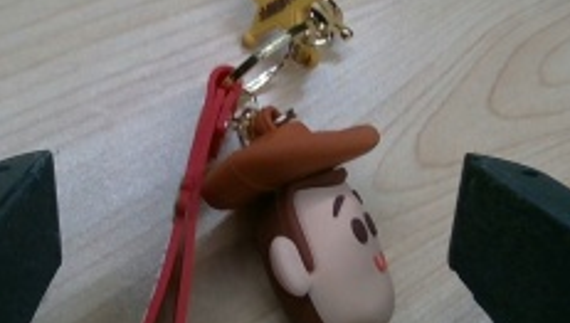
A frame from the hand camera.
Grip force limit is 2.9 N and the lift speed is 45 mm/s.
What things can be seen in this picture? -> Character keychain, strap, metal clasp, yellow charm, wood-grain surface, gripper jaws
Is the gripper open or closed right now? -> The gripper is open, with its two jaws wide apart.
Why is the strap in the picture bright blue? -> The strap isn't blue; it is red.
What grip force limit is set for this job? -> 2.9 N
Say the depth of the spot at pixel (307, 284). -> approx. 15.6 cm
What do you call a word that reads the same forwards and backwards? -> A palindrome
